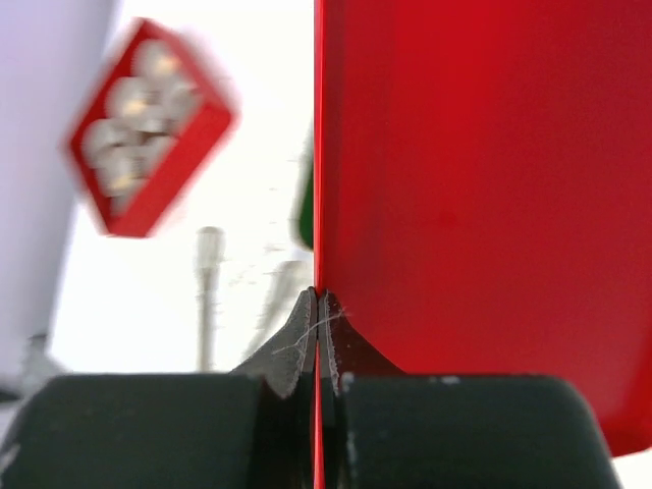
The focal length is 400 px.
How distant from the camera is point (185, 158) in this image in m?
0.536

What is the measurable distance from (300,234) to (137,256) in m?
0.318

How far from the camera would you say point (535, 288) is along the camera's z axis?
17.0cm

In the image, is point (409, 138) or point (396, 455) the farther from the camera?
point (409, 138)

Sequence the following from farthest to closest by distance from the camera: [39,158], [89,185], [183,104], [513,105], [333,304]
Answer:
[39,158] > [89,185] > [183,104] > [513,105] > [333,304]

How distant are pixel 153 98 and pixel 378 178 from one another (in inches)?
22.36

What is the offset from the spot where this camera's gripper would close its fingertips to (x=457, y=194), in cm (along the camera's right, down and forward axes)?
(5.3, -4.0, 0.3)

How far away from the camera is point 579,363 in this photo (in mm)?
183

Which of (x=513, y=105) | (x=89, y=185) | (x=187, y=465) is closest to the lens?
(x=187, y=465)

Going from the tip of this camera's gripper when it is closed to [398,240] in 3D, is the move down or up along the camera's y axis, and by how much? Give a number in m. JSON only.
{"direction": "up", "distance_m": 0.022}

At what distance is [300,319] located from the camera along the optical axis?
0.113 metres

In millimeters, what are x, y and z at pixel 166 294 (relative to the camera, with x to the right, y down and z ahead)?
(-236, 74, 592)

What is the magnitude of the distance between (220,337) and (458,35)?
18.74 inches

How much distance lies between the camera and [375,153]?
0.139 m

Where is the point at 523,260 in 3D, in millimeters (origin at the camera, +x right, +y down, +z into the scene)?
(83, 6, 165)

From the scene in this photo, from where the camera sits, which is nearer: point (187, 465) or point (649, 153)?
point (187, 465)

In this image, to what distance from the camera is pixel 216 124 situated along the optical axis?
1.678 ft

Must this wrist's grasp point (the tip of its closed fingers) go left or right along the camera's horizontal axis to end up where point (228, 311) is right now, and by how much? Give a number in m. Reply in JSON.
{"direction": "left", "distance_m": 0.124}

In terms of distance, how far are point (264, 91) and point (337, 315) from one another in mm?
465

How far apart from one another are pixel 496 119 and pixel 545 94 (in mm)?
22

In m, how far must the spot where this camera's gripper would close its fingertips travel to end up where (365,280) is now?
0.019

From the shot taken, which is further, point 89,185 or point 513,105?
point 89,185

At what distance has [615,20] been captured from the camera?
147 millimetres

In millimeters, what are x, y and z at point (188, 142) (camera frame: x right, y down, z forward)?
(-176, -135, 517)

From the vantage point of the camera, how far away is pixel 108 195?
611mm

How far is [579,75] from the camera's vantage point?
0.496 ft
